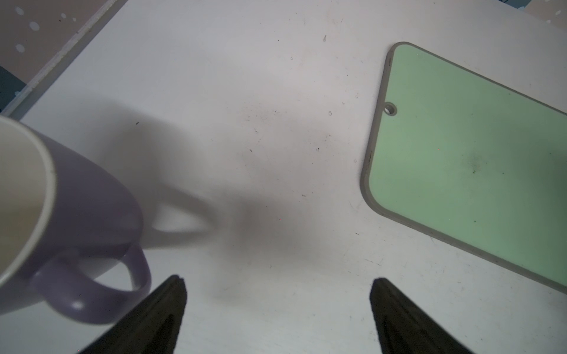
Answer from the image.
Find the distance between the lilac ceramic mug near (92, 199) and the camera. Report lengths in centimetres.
10.3 cm.
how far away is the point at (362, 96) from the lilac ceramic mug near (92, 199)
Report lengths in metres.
Close to 0.267 m.
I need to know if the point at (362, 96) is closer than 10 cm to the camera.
nope
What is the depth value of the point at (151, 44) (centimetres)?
Looks like 22.9 cm.
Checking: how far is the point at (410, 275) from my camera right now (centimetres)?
Roughly 19.1 cm.
